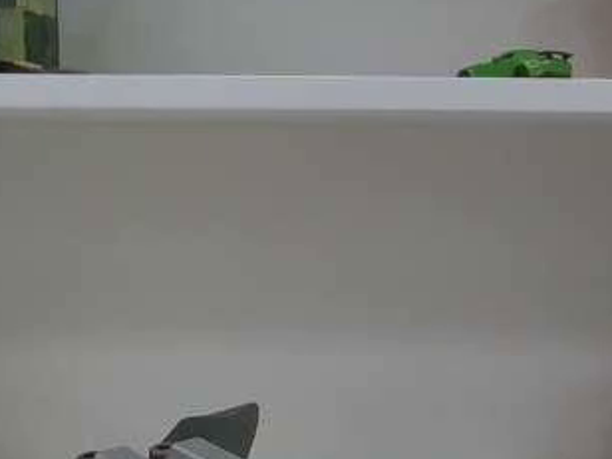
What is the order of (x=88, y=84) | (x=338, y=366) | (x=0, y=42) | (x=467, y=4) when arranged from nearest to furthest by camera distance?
(x=88, y=84) < (x=0, y=42) < (x=467, y=4) < (x=338, y=366)

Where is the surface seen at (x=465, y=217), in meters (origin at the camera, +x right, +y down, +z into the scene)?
(0.138, -0.010, 0.667)

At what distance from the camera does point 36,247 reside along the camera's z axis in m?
0.706

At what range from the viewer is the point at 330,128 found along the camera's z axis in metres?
0.667

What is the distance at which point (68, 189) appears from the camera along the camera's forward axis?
69.8cm

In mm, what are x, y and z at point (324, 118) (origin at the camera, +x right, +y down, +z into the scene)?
(14, -76, 538)

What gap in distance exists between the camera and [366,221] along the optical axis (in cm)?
67.6

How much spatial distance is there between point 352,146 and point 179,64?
16.0 cm

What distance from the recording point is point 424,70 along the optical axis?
0.657 meters

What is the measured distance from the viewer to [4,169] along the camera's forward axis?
2.302ft

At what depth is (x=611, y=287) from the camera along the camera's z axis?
661 millimetres

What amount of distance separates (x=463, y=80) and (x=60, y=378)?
0.472m

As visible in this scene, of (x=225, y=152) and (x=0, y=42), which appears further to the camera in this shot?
(x=225, y=152)

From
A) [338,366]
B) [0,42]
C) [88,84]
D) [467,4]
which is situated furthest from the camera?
[338,366]

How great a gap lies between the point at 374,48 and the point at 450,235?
6.74 inches

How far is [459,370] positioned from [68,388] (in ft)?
1.133

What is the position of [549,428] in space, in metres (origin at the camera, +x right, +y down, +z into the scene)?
(0.218, 0.179, 0.681)

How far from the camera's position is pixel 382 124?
65.0cm

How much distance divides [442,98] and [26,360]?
0.470 m

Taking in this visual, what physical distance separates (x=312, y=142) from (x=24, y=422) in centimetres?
35.7

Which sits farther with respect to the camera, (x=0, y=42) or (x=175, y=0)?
(x=175, y=0)

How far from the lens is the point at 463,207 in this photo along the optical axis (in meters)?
0.666
